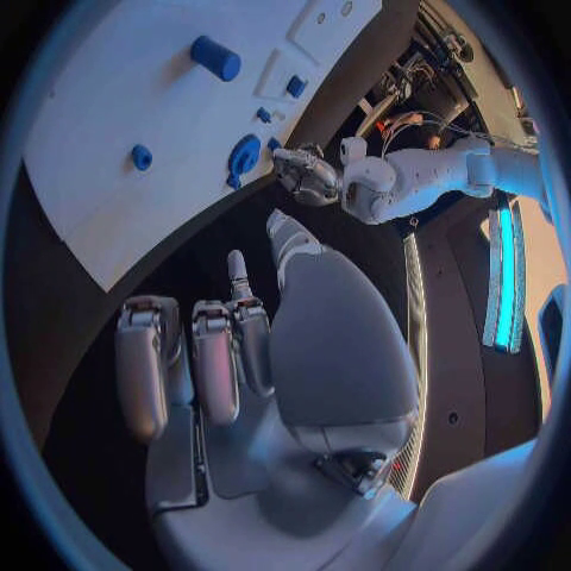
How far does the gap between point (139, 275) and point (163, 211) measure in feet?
0.374

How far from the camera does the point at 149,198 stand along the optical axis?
0.127m

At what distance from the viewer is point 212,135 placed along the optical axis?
0.143 metres

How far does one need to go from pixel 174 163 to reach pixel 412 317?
204.8 centimetres

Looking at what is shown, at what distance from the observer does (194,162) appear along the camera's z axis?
153 millimetres

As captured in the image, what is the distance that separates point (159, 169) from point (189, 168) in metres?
0.043

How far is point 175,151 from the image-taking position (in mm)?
117

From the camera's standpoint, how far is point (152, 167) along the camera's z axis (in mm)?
106

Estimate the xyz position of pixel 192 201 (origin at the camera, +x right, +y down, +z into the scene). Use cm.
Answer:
(-13.1, -9.9, 20.4)

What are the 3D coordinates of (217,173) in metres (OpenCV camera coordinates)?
(-0.096, -0.134, 0.207)

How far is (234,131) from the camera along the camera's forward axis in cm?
16.8

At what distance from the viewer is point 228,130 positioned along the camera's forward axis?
0.158m

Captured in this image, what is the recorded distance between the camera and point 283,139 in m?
0.291

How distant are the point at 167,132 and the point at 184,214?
12.8 cm

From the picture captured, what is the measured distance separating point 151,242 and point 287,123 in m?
0.284

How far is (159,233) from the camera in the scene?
7.23 inches

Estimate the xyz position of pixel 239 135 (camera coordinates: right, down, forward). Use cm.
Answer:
(-5.8, -16.7, 18.2)

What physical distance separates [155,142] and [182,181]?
7.0 cm
